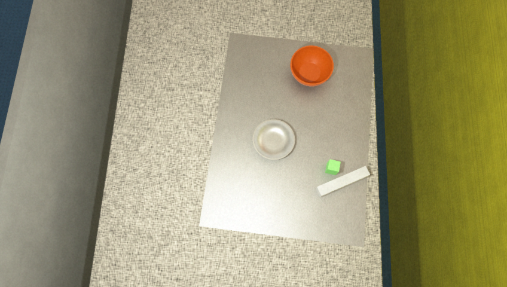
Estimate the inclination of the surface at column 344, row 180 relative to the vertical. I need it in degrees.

90

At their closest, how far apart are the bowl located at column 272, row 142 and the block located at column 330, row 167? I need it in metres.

0.094

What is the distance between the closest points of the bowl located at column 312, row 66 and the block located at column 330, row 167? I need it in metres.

0.201

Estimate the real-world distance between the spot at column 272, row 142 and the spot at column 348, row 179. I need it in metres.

0.212

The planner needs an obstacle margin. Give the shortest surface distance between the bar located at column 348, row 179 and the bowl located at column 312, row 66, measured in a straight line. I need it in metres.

0.240

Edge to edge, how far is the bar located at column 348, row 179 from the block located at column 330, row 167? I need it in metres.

0.011

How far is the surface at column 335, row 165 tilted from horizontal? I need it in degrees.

0

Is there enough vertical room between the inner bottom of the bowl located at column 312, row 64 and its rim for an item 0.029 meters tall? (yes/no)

Yes.

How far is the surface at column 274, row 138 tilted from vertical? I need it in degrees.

90

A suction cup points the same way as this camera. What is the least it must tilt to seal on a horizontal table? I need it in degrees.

17

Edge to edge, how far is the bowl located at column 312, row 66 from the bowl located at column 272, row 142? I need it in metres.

0.115

